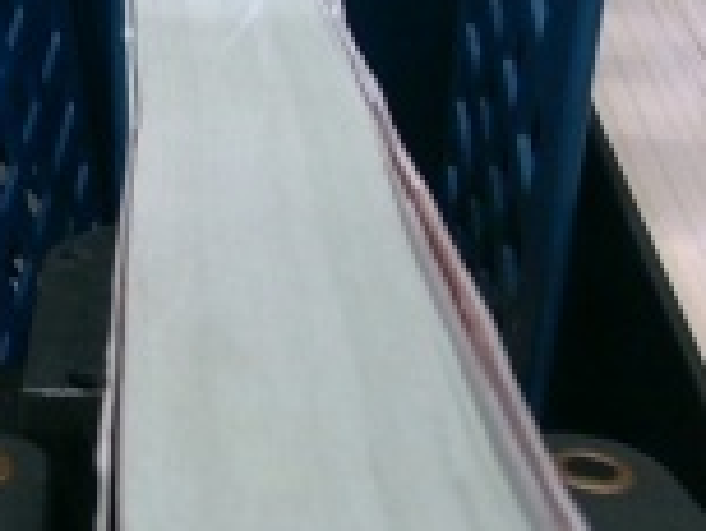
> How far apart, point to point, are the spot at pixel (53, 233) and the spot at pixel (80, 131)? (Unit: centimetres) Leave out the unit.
3.1
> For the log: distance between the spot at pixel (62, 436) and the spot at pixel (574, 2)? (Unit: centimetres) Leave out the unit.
7.1
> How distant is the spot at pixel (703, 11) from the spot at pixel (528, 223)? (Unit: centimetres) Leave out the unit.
5.0
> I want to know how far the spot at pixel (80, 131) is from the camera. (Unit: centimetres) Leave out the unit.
21.4
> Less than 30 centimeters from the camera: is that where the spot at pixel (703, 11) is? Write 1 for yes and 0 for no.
1
